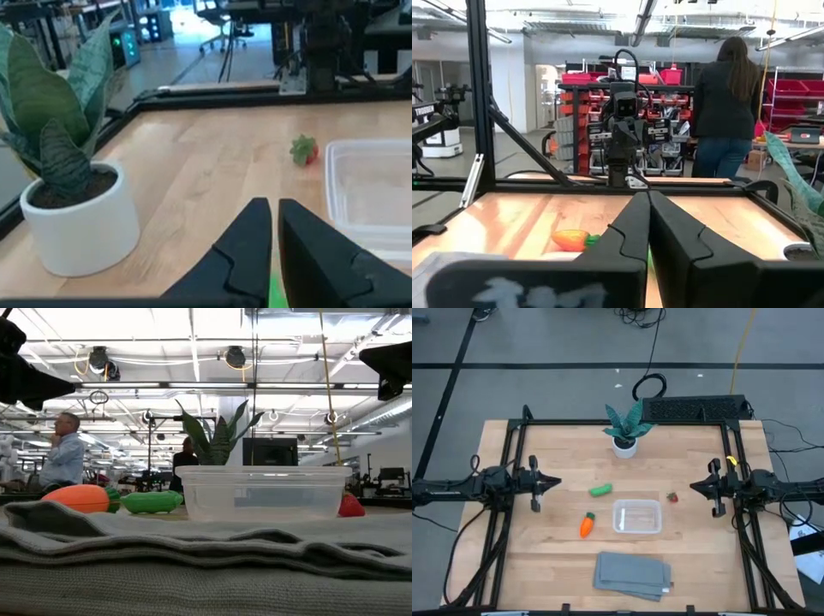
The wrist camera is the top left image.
Judging by eye, the tupperware at [402, 196] is 43.7 cm from the camera.
The approach-axis offset between the TCP and the berry at [303, 149] is 40.4 cm.
The side offset from the fingertips to the berry at [303, 149] works out to 7.3 cm to the right.
